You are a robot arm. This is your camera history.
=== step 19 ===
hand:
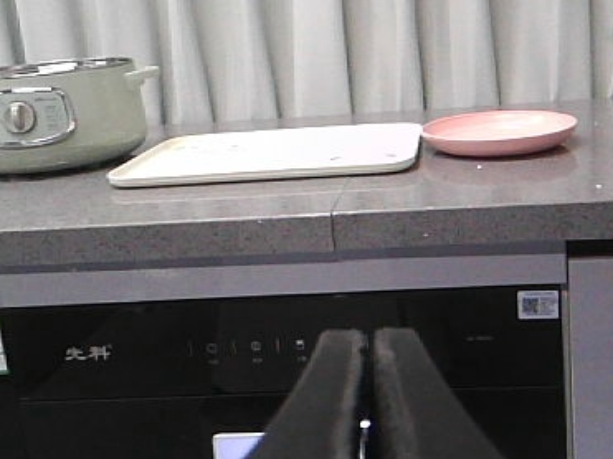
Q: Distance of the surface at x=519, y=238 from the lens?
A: The camera is separated from the surface at x=519, y=238 by 787 mm.
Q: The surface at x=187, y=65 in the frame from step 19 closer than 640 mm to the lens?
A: No.
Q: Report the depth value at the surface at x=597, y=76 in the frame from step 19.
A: The surface at x=597, y=76 in the frame from step 19 lies at roughly 1353 mm from the camera.
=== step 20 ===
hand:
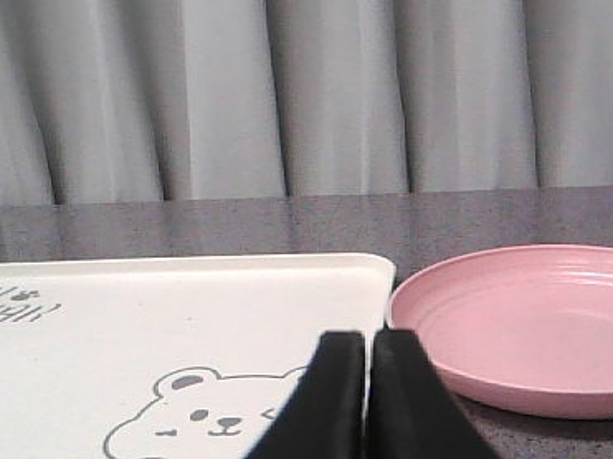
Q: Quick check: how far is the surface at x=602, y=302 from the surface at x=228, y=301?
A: Measured in 3D, the distance from the surface at x=602, y=302 to the surface at x=228, y=301 is 247 mm.
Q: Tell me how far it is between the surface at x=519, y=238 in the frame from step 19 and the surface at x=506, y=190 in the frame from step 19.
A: The distance of the surface at x=519, y=238 in the frame from step 19 from the surface at x=506, y=190 in the frame from step 19 is about 66 mm.
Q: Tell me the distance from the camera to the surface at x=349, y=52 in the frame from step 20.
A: From where the picture was taken, the surface at x=349, y=52 in the frame from step 20 is about 803 mm away.
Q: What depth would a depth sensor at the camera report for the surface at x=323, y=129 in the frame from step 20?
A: The depth at the surface at x=323, y=129 in the frame from step 20 is 838 mm.
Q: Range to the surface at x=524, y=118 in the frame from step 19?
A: The camera sees the surface at x=524, y=118 in the frame from step 19 at a depth of 1100 mm.
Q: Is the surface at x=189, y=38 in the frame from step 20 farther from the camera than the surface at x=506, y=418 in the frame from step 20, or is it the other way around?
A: Comparing how far the surface at x=189, y=38 in the frame from step 20 and the surface at x=506, y=418 in the frame from step 20 are from the camera, the farther is the surface at x=189, y=38 in the frame from step 20.
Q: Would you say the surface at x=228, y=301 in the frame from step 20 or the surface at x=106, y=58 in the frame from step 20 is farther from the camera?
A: As for the surface at x=228, y=301 in the frame from step 20 and the surface at x=106, y=58 in the frame from step 20, the farther away is the surface at x=106, y=58 in the frame from step 20.
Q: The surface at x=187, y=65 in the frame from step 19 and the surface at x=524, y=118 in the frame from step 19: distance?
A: The straight-line distance between the surface at x=187, y=65 in the frame from step 19 and the surface at x=524, y=118 in the frame from step 19 is 635 mm.
